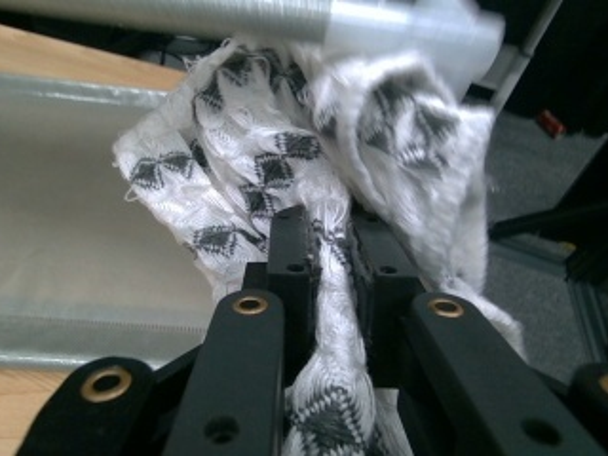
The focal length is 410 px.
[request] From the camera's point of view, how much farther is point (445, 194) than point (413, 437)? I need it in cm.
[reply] 2.3 cm.
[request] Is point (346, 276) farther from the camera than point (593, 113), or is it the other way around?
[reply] Point (593, 113).
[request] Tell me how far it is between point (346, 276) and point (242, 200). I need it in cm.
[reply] 4.0 cm.
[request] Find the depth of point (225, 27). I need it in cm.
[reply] 10.9 cm.
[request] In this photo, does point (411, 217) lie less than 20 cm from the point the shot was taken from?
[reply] Yes.
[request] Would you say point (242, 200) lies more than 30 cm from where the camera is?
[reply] No.
